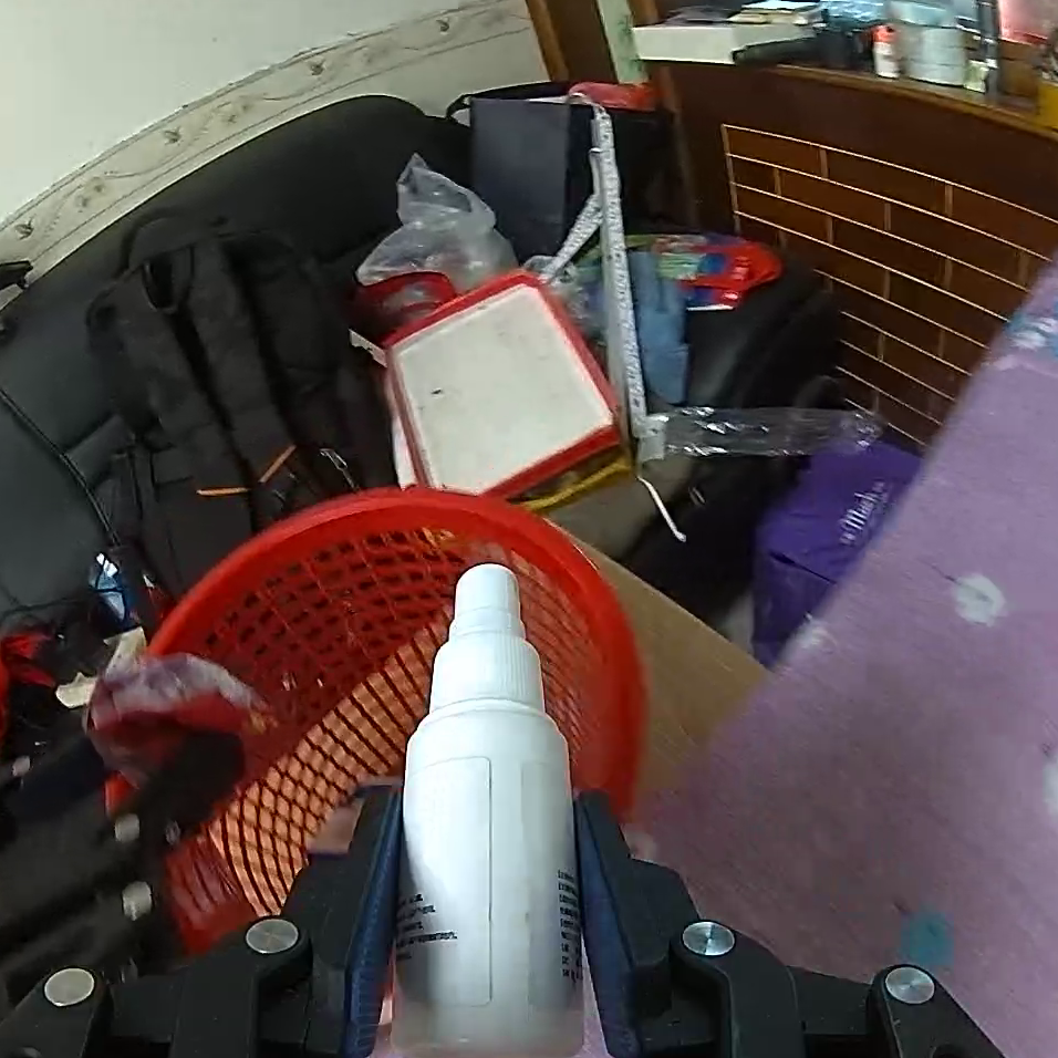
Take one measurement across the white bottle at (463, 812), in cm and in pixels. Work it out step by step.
Physical size ≈ 2.8 cm
Edge pixels: (401, 810), (573, 817)
Size in pixels = √((573 - 401)² + (817 - 810)²) = 172 px
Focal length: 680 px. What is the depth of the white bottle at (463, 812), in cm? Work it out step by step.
Distance = focal length · physical size / size in pixels = 680 · 2.8 / 172 = 11.1 cm
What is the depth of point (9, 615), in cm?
84.8
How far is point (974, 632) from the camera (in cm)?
20.9
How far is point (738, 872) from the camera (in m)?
0.190
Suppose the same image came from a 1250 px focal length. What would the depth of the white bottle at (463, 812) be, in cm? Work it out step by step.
Distance = focal length · physical size / size in pixels = 1250 · 2.8 / 172 = 20.3 cm
